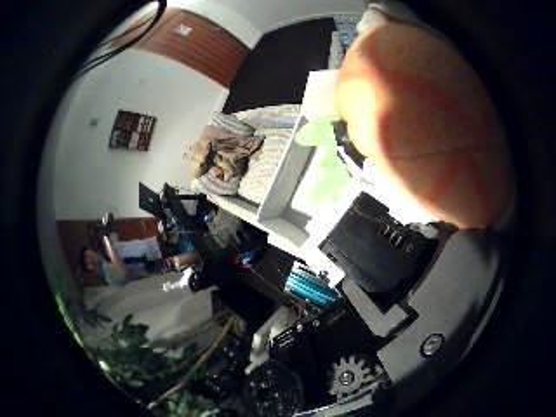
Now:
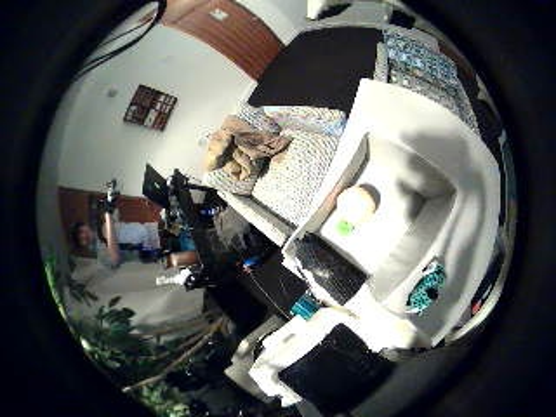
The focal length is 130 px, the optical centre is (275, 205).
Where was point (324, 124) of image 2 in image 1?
[290, 118]
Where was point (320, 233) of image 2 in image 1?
[291, 207]
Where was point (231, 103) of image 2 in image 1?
[207, 114]
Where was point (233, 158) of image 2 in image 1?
[215, 163]
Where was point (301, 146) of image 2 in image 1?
[273, 142]
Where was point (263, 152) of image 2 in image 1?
[240, 153]
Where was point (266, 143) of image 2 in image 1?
[242, 145]
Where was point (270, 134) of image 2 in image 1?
[245, 136]
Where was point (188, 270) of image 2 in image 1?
[190, 269]
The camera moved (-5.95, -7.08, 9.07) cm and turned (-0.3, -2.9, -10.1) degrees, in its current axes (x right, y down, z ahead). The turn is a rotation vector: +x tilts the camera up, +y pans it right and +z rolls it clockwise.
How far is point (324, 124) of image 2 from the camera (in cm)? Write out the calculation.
In image 1: (290, 118)
Lens distortion: too large to triangulate
Depth ≈ 62.4 cm
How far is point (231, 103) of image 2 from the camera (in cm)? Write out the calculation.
In image 1: (207, 114)
Lens distortion: too large to triangulate
Depth ≈ 188.8 cm
